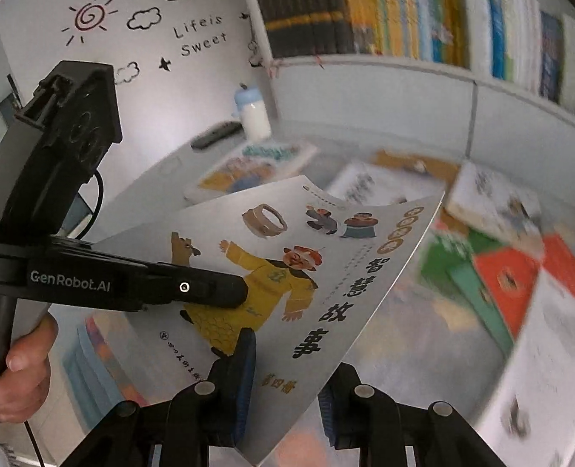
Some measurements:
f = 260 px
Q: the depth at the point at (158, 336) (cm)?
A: 13.8
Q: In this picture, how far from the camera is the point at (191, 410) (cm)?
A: 5.8
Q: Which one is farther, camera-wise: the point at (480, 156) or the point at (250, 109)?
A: point at (250, 109)
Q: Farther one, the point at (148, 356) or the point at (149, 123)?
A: point at (149, 123)
